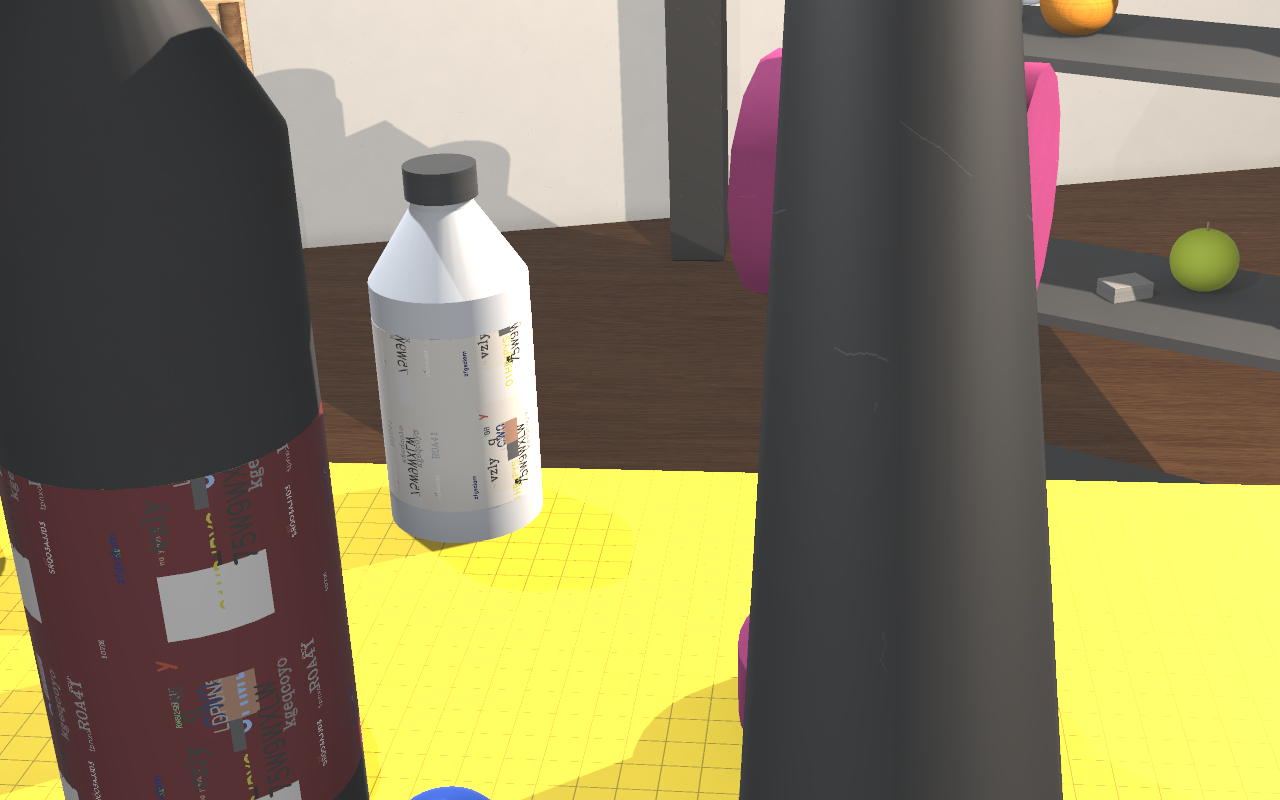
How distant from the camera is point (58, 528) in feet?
1.399

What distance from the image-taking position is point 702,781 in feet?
1.814

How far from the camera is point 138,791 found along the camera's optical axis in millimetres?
457

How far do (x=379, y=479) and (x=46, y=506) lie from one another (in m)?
0.340

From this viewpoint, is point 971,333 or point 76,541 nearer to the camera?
point 971,333

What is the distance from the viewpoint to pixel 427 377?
67.6 centimetres

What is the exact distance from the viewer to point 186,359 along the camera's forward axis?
1.344 ft

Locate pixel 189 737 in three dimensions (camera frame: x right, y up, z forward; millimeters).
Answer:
(-121, -91, 450)

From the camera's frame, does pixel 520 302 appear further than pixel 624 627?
Yes

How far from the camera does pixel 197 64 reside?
403 millimetres

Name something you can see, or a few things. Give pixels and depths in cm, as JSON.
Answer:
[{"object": "bottle", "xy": [455, 363], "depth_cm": 67.3}]

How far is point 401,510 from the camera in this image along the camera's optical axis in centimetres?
71.4

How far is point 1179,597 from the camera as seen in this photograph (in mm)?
648

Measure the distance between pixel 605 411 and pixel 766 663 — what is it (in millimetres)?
2675

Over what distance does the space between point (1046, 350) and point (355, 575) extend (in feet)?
8.666

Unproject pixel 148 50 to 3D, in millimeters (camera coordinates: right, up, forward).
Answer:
(-116, 83, 395)

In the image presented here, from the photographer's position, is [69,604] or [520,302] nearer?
[69,604]

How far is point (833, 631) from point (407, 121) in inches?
141.46
